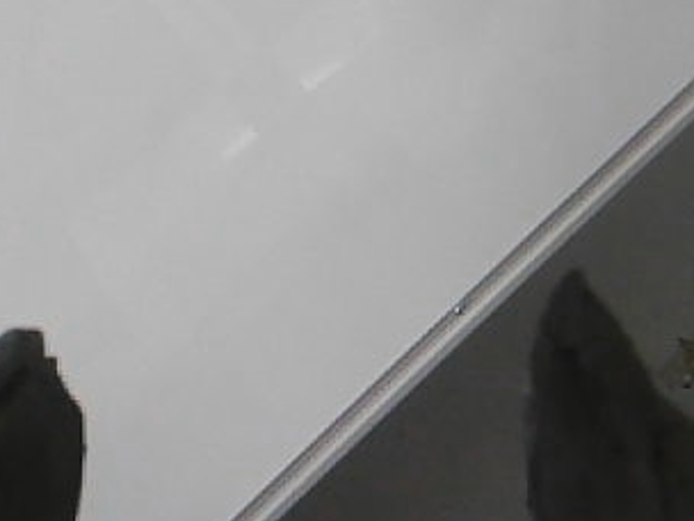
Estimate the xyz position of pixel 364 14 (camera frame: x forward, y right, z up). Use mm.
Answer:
(385, 6, 85)

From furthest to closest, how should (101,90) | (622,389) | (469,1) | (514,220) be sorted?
(514,220) > (469,1) > (101,90) > (622,389)

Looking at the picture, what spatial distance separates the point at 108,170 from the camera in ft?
1.18

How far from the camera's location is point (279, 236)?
1.339 ft

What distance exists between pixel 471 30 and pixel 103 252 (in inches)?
6.21

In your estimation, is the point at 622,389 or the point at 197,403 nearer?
the point at 622,389

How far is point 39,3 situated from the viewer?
0.32 meters

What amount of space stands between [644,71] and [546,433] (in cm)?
38.6

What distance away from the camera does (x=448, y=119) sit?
42.7 cm

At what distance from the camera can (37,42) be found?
1.071ft

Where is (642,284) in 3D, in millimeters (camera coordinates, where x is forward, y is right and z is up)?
(1182, 305, -23)

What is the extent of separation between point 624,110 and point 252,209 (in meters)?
0.18

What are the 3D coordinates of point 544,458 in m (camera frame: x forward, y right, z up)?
(0.115, 0.020, -0.019)

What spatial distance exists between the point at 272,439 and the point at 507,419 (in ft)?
2.42

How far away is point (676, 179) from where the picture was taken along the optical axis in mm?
1211

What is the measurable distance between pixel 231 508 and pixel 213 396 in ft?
0.19

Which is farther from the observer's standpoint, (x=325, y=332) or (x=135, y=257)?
(x=325, y=332)

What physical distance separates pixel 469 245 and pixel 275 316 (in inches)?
3.57

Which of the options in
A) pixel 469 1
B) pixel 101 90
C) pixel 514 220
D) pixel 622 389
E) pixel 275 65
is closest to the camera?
pixel 622 389

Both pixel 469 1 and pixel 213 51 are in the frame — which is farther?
pixel 469 1

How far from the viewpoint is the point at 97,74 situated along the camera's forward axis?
34.1 centimetres

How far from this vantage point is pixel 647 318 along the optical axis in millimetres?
1171

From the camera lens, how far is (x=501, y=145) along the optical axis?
448 millimetres
